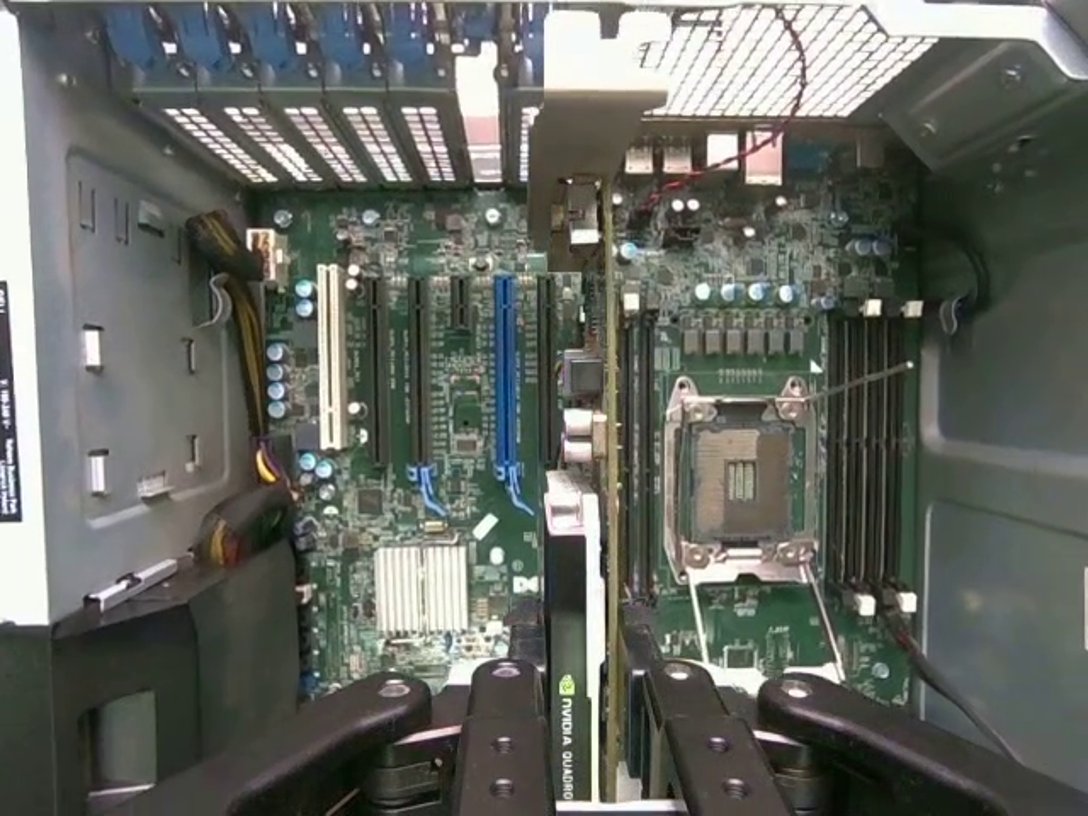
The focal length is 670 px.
width (the CPU socket):
7.5 cm
the CPU socket at x=738, y=454 to the motherboard at x=420, y=330 straight line:
16.6 cm
